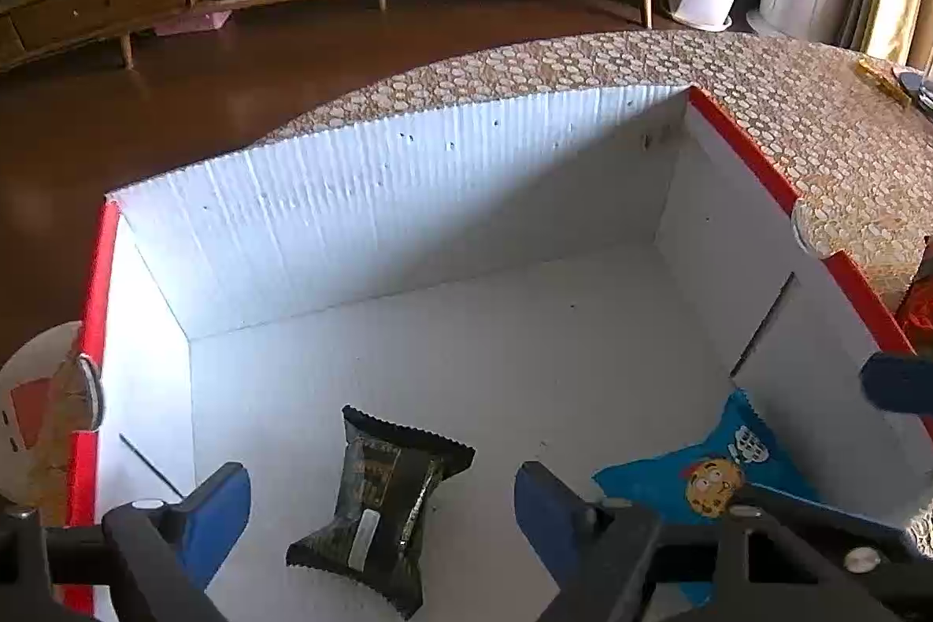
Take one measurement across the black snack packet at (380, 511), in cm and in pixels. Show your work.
Physical size ≈ 6.6 cm
Opposite edges: (353, 580), (413, 428)
Size in pixels = √((413 - 353)² + (580 - 428)²) = 163 px
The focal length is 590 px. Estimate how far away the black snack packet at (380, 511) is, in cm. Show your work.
Depth = focal length × physical size / size in pixels = 590 × 6.6 / 163 = 23.9 cm
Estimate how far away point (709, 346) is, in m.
0.28
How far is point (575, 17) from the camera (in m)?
1.49
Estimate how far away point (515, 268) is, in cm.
31.9
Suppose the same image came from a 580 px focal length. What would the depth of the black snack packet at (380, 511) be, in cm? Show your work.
Depth = focal length × physical size / size in pixels = 580 × 6.6 / 163 = 23.5 cm
